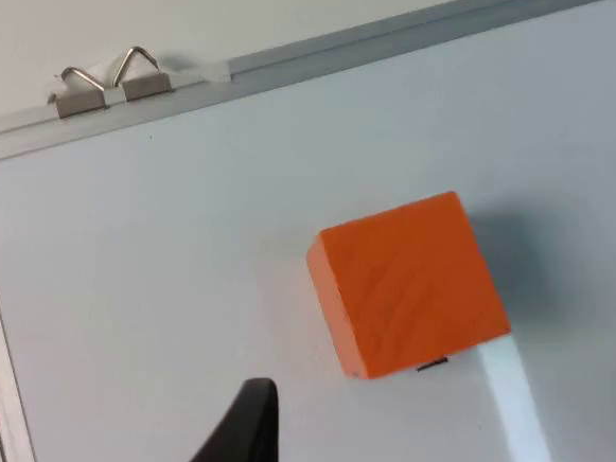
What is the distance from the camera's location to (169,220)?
258 millimetres

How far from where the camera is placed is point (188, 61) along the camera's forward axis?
279 mm

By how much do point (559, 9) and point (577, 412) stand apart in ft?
0.582

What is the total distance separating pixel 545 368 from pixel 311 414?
95mm

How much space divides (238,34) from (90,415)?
16.8cm

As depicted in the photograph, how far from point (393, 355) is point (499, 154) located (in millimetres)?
118

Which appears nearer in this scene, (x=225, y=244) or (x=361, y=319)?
(x=361, y=319)

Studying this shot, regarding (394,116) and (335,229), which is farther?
(394,116)

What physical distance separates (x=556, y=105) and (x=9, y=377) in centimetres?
24.8

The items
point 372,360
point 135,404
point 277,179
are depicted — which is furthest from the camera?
point 277,179

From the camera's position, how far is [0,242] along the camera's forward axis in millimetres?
251

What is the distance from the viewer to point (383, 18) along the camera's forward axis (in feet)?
0.951

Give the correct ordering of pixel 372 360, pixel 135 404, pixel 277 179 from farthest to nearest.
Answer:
1. pixel 277 179
2. pixel 135 404
3. pixel 372 360

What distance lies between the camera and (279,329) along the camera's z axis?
0.830 feet

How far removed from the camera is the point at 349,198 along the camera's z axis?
26.7cm

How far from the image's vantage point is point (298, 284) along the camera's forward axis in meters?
0.258

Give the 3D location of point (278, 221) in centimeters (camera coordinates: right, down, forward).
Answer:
(-1.2, -0.4, 26.2)

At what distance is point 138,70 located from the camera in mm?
274

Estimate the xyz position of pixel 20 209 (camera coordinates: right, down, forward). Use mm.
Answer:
(-111, -8, 254)

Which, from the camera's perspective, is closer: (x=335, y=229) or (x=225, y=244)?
(x=335, y=229)

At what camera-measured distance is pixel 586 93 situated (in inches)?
11.37

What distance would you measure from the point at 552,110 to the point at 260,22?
0.134 metres

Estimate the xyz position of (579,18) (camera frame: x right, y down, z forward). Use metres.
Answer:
(0.123, -0.096, 0.298)
